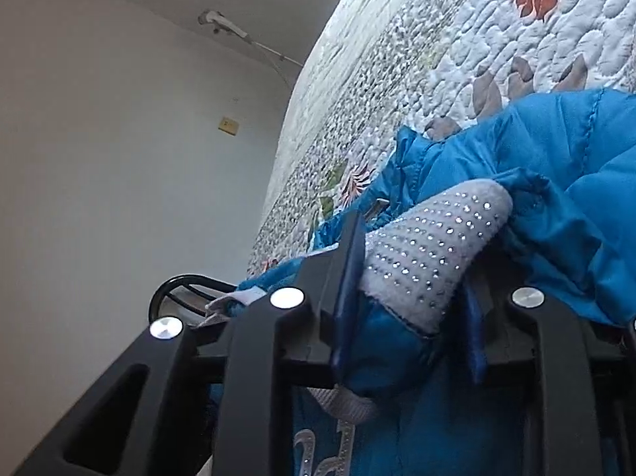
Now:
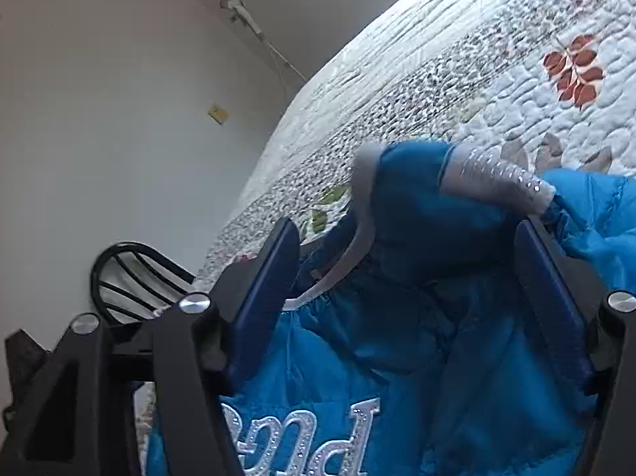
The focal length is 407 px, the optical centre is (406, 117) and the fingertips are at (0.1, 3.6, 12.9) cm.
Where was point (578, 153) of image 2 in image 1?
[549, 71]
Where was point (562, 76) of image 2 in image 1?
out of view
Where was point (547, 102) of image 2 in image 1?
[510, 22]
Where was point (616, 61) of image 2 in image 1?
out of view
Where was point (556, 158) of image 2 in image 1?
[528, 83]
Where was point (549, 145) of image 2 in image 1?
[518, 70]
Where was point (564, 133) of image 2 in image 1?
[532, 52]
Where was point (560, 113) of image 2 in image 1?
[524, 31]
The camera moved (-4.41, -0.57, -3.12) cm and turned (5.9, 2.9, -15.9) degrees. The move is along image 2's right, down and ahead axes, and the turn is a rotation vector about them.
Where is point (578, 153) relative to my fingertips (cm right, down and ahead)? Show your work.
Match in image 1: (549, 71)
Lens distortion: too large to triangulate
Estimated depth ≈ 25.2 cm
Right of the camera ≈ 11.4 cm
Down from the camera ≈ 2.4 cm
Offset = (right, down, depth) − fingertips = (11.4, 2.4, 25.2) − (0.1, 3.6, 12.9) = (11.3, -1.2, 12.3) cm
If I closed now, would that point be between the fingertips? no
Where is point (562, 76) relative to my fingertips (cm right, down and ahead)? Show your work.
Match in image 1: out of view, so can't triangulate
Estimated depth ≈ 32.6 cm
Right of the camera ≈ 13.2 cm
Down from the camera ≈ -3.5 cm
Offset = (right, down, depth) − fingertips = (13.2, -3.5, 32.6) − (0.1, 3.6, 12.9) = (13.1, -7.1, 19.7) cm
If I closed now, would that point be between the fingertips? no
